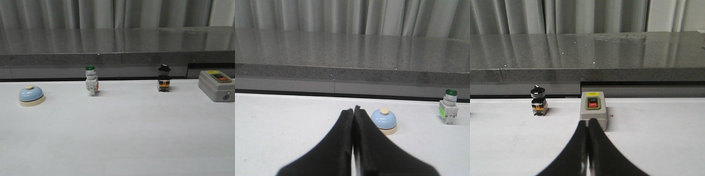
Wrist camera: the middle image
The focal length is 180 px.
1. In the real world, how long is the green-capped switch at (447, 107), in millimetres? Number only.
90
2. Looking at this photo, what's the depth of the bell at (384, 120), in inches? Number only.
15.6
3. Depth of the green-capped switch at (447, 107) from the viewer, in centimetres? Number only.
42.1
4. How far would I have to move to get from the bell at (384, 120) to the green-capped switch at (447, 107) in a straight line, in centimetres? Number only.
15.6
